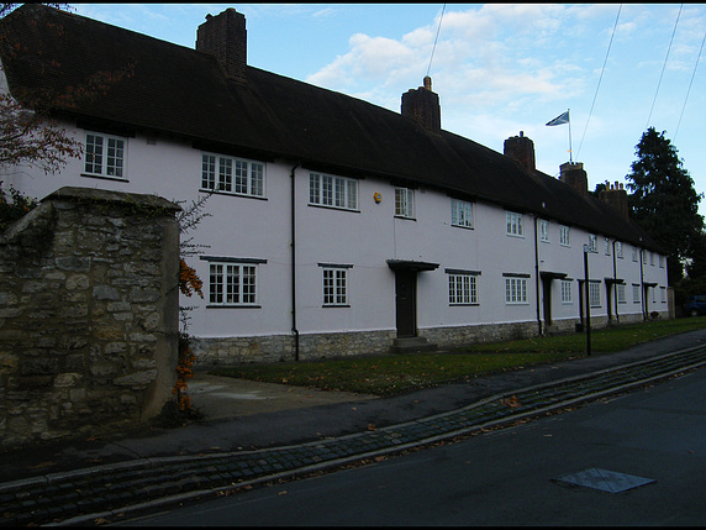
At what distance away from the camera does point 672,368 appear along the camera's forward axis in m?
15.1

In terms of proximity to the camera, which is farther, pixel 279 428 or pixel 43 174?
pixel 43 174

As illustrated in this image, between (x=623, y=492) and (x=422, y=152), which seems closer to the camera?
(x=623, y=492)

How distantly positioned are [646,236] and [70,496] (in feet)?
184

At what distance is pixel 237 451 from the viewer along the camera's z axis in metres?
7.18

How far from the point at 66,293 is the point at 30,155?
3526mm

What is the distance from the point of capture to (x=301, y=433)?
26.7 ft

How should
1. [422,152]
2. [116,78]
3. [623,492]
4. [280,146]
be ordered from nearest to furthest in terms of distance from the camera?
[623,492] < [116,78] < [280,146] < [422,152]

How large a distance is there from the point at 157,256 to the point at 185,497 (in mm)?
3645

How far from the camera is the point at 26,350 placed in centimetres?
709

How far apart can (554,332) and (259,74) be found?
2086 centimetres

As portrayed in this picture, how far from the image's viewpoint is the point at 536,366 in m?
14.9

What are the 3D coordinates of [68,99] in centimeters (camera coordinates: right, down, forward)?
(-558, -324, 1110)

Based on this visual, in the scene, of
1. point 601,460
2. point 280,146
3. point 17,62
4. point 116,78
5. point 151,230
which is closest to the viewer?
point 601,460

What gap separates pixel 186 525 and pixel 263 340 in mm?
12436

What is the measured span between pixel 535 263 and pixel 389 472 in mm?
26361

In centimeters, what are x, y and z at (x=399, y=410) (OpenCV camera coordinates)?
(79, 248, 974)

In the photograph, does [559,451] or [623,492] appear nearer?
[623,492]

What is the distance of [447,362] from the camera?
1602 centimetres

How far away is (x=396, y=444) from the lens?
26.3ft

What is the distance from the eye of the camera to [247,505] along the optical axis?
5614 mm

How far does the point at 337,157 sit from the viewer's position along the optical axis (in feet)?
65.9

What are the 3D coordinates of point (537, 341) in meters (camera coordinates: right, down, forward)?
(7.70, 3.19, 24.00)
